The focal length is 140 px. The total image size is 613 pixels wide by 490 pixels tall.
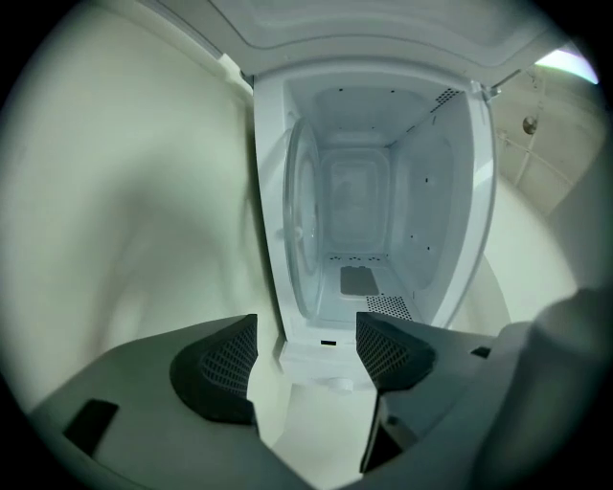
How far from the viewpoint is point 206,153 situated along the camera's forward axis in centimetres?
10.3

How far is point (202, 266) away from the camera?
4.39 inches

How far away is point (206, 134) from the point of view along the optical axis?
9.7cm

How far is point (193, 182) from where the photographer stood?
0.097 metres

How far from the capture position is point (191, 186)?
9.5 cm

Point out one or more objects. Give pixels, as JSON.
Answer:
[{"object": "plate", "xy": [301, 230]}]

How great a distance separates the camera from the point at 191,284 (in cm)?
10.0

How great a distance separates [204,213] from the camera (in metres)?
0.112

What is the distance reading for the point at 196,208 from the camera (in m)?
0.103
